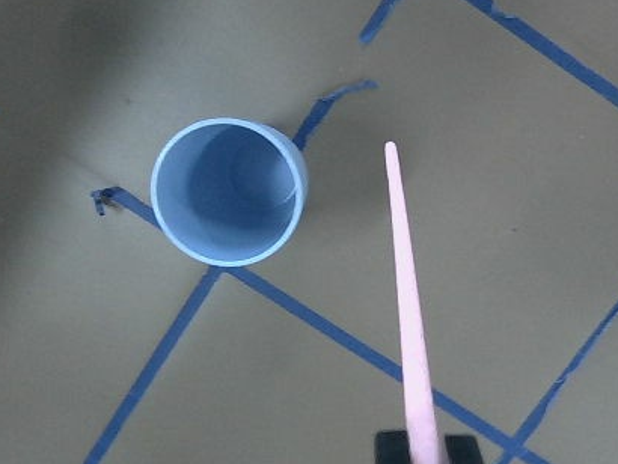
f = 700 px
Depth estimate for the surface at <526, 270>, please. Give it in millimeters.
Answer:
roughly 465 mm
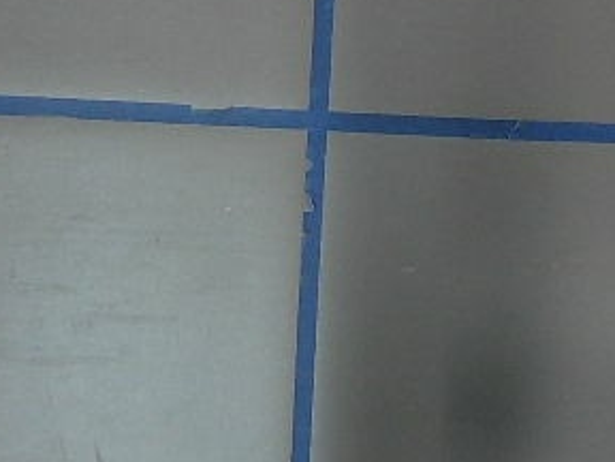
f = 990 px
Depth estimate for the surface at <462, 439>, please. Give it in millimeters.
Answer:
roughly 521 mm
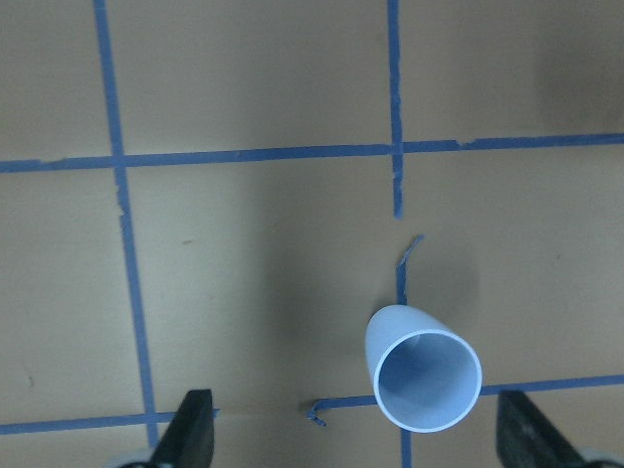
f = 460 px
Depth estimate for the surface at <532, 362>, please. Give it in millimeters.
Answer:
roughly 478 mm
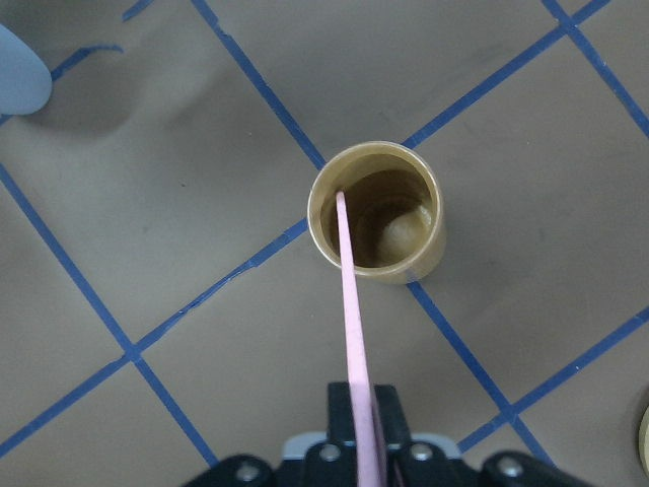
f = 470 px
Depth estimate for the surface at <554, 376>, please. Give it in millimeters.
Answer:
roughly 407 mm
